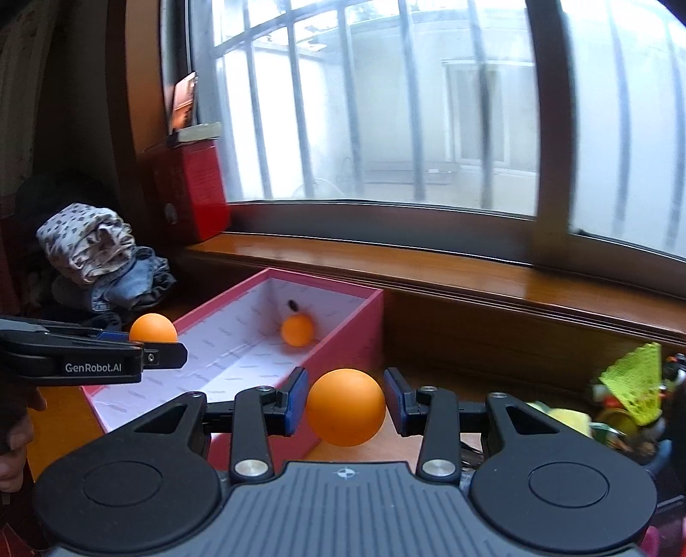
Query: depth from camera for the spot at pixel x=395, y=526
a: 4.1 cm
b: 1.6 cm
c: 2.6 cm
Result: a
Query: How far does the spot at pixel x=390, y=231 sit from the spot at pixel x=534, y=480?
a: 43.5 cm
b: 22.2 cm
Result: a
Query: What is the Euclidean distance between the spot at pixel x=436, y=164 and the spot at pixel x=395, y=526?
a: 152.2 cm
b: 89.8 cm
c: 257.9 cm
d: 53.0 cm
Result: d
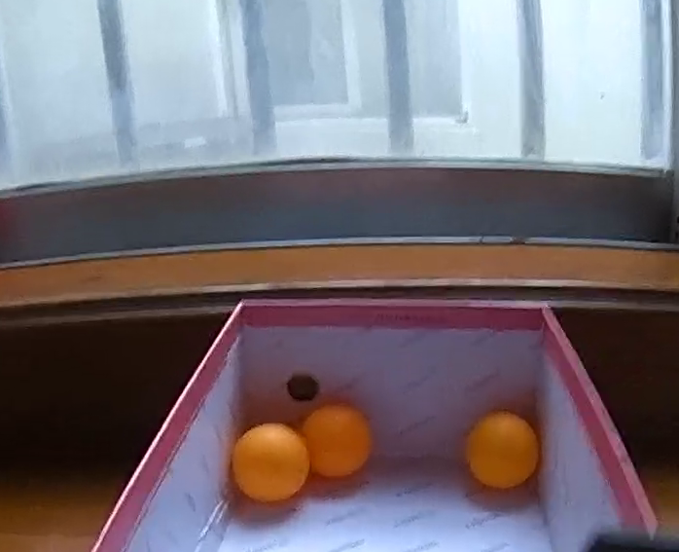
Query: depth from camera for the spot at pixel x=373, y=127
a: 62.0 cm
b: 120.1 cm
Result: a
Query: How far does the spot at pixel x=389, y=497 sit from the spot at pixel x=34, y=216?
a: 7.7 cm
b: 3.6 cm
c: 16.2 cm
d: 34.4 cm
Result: d
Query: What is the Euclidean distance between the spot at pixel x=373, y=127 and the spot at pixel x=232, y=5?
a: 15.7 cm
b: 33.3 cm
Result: a
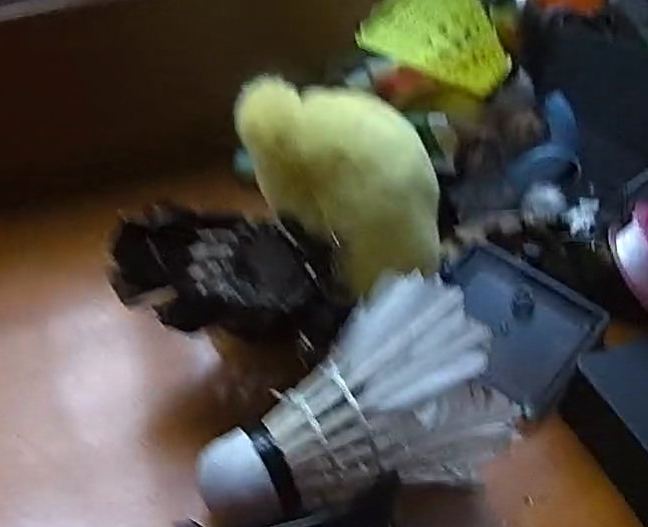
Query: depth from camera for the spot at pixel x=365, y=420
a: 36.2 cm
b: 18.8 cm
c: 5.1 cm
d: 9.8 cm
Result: b
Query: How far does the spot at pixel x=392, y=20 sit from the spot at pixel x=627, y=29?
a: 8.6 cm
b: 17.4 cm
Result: b
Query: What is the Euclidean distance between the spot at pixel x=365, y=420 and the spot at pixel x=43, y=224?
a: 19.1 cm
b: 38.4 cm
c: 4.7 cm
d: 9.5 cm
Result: a
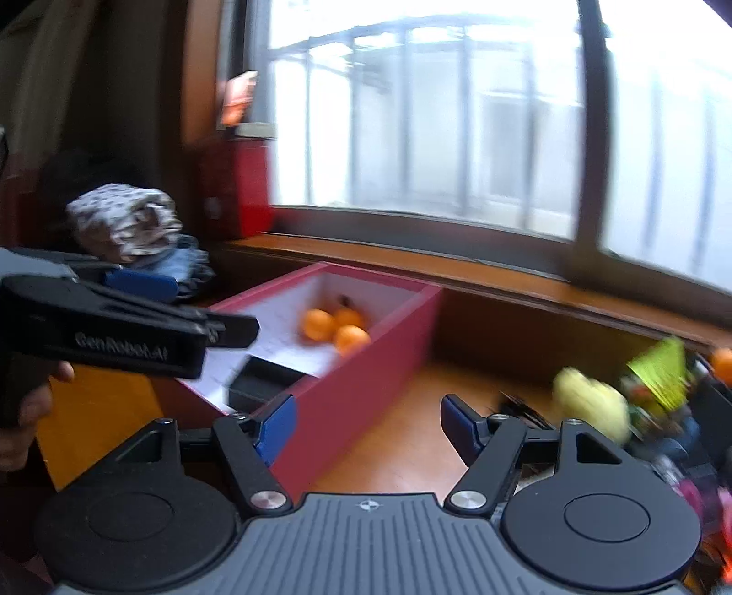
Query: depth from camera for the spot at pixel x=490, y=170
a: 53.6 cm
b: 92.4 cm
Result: a
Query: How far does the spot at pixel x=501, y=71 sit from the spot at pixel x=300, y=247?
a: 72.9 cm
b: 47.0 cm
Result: b
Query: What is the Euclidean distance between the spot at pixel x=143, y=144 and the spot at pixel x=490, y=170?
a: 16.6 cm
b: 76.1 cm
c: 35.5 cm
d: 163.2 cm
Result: b
